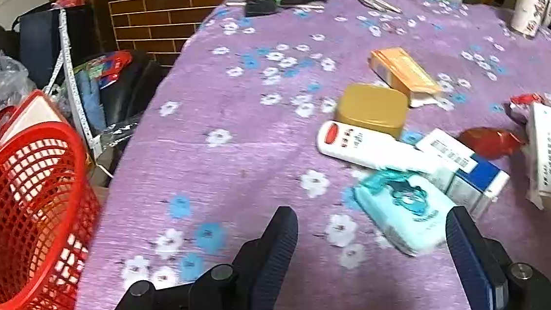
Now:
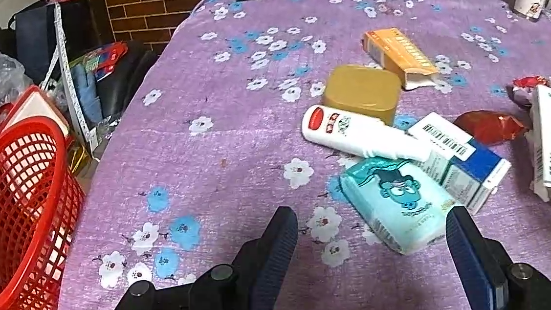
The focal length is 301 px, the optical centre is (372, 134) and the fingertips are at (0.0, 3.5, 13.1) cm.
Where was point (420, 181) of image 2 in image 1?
[428, 191]
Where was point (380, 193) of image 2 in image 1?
[392, 202]
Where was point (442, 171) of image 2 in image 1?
[447, 182]
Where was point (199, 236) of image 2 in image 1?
[223, 241]
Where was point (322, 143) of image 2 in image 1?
[337, 157]
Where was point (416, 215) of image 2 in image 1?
[426, 221]
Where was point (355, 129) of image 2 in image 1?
[367, 144]
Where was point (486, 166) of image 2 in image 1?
[487, 178]
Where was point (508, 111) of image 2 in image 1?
[506, 127]
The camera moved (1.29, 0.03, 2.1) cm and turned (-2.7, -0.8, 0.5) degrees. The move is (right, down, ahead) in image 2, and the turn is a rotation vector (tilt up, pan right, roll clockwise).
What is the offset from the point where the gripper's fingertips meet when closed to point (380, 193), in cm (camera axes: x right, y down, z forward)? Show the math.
Same point in image 1: (392, 202)
Lens distortion: small
Without the rotation = (392, 202) rotated by (2.7, 0.8, -0.5) degrees = (397, 187)
Disparity in x = 397 - 380 = 17 px
Pixels from centre = 397 - 372 = 25 px
Depth = (focal length * move right - pixels from centre * move ahead) / disparity = (301 * 1.29 - 25 * 2.1) / 17 = (388.29 - 52.5) / 17 = 335.79 / 17 = 19.8 cm
Right of the camera = (x - centre x) * depth / focal length = (380 - 372) * 19.8 / 301 = 0.5 cm
Down from the camera = (y - centre y) * depth / focal length = (193 - 134) * 19.8 / 301 = 3.9 cm
Offset = (right, down, depth) - fingertips = (0.5, 3.9, 19.8) - (0.0, 3.5, 13.1) = (0.5, 0.4, 6.7) cm
Between the fingers? no
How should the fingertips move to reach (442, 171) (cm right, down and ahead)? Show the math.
Same point in image 1: (447, 182)
Lens distortion: small
Without the rotation = (447, 182) rotated by (2.7, 0.8, -0.5) degrees = (451, 167)
Disparity in x = 451 - 442 = 9 px, too small to triangulate
Depth by eye: about 21.0 cm
Right of the camera: about 5.0 cm
Down from the camera: about 2.7 cm
Offset = (right, down, depth) - fingertips = (5.0, 2.7, 21.0) - (0.0, 3.5, 13.1) = (5.0, -0.8, 7.9) cm
Between the fingers? no
